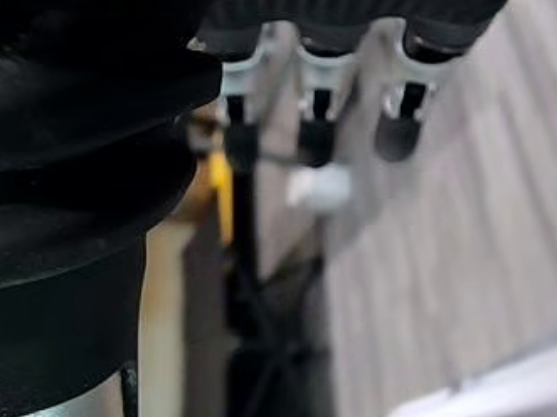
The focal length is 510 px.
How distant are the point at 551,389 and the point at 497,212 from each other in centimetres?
75.9

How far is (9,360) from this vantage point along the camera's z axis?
0.231ft

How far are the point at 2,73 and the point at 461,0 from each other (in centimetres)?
8.4

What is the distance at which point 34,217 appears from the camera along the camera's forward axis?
0.200 feet

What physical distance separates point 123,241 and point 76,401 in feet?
0.107

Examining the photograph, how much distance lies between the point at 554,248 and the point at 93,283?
85.5 cm

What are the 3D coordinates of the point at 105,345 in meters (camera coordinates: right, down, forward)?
(-0.029, 0.023, 0.082)

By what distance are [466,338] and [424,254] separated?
0.192 metres

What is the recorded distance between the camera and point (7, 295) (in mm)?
65

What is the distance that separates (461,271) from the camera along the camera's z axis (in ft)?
3.158

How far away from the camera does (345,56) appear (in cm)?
14.2

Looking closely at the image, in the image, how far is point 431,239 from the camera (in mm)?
1050

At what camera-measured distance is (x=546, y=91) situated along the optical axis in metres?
0.850

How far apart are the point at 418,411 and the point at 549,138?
70.0 cm

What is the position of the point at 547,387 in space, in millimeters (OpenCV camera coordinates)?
(104, 70, 203)

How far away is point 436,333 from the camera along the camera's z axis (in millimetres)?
1006

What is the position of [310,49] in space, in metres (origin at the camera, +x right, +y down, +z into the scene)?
(0.008, -0.042, 0.135)

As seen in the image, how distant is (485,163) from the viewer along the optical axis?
3.097 feet
